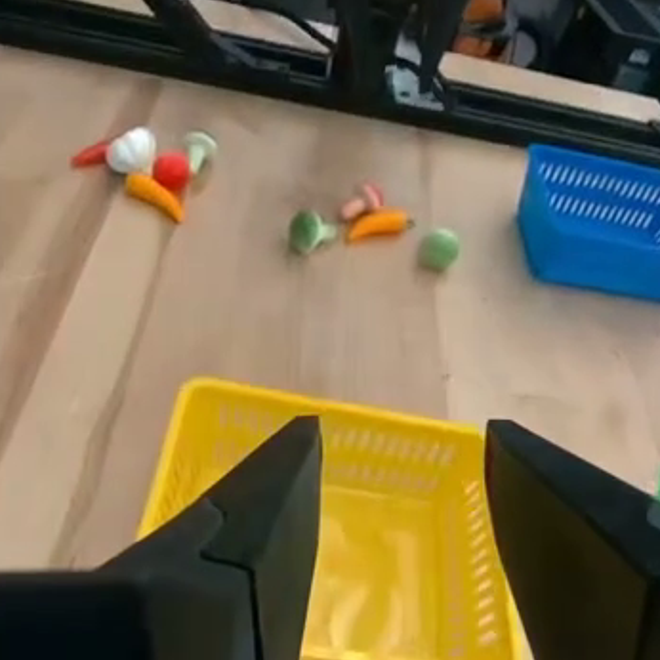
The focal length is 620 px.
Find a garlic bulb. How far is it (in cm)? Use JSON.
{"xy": [132, 151], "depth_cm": 43.9}
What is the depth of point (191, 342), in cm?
37.1
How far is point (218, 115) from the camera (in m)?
0.538
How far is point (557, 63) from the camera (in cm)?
213.1
